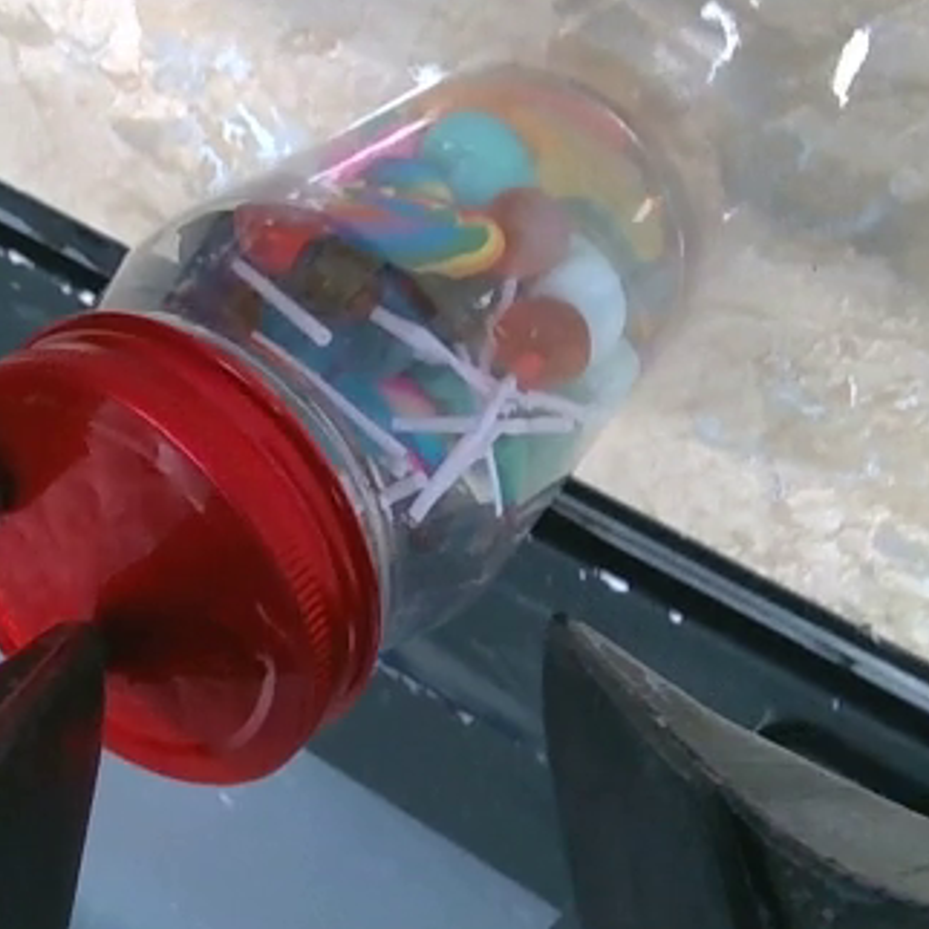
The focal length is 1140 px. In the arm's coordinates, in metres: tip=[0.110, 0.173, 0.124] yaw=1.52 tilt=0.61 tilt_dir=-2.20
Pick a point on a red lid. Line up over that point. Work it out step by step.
Red lid: at (177, 514)
Going straight down, the gripper lands at: (320, 618)
Error right in the picture: about -0.008 m
Error up in the picture: about 0.024 m
Picture right, in the arm's axes = (cos(yaw), sin(yaw)) = (cos(1.52), sin(1.52)) = (0.051, 0.999)
Picture up, in the arm's axes = (-sin(yaw), cos(yaw)) = (-0.999, 0.051)
Move = error right * picture right + error up * picture up = -0.008 * (0.051, 0.999) + 0.024 * (-0.999, 0.051) = (-0.024, -0.007) m
Target = tip + move = (0.110, 0.173) + (-0.024, -0.007) = (0.086, 0.166) m
Length of the move = sqrt((-0.024)^2 + (-0.007)^2) = 0.025 m
Lined up before moving (within 0.02 m)? 0.025 >= 0.02, so no
